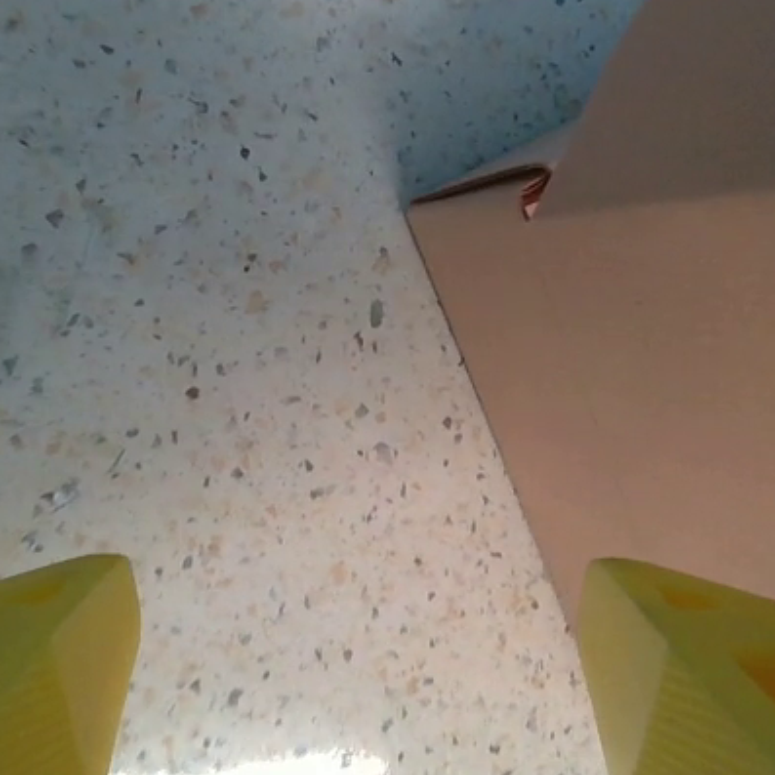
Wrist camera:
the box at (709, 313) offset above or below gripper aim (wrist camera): Up by 28 millimetres.
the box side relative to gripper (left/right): Right.
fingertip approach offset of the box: 22 millimetres.
